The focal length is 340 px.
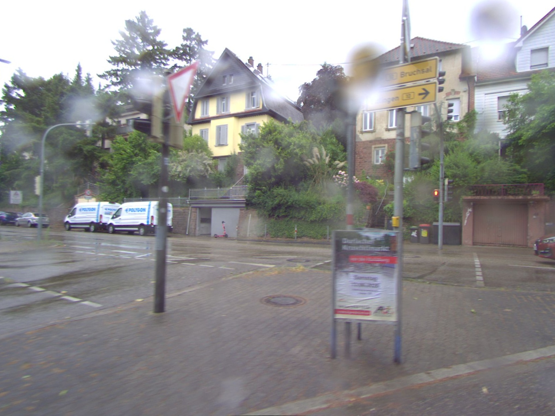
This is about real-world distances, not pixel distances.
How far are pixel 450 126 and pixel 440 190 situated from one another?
14.3 m

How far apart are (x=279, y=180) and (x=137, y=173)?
1411cm

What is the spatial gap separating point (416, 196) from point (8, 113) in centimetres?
4789

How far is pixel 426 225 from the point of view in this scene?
19.1 meters

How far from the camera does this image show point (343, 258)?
3.42 meters

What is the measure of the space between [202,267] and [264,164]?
1615cm

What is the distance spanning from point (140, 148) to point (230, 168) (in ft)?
28.5

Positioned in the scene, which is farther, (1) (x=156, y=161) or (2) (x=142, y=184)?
(2) (x=142, y=184)

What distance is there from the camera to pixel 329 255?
11.3 ft

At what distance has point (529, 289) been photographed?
620 centimetres

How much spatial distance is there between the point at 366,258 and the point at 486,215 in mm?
17672

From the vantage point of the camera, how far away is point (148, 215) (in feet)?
80.0

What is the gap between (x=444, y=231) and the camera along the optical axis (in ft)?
61.2

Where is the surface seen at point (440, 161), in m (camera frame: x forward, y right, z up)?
(19.51, 9.20, 2.56)

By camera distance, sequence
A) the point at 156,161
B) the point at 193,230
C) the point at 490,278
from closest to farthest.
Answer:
the point at 490,278
the point at 193,230
the point at 156,161

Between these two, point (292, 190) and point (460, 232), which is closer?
point (460, 232)

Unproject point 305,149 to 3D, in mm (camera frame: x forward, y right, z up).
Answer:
(27991, 2278, 4593)

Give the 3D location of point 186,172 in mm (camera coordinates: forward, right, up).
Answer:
(28180, -7558, 2869)

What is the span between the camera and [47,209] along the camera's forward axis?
38529mm

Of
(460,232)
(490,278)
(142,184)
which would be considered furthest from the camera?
(142,184)

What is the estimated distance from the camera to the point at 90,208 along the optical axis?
2816cm

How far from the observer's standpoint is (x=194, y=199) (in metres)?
27.5

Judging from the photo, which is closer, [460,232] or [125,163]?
[460,232]
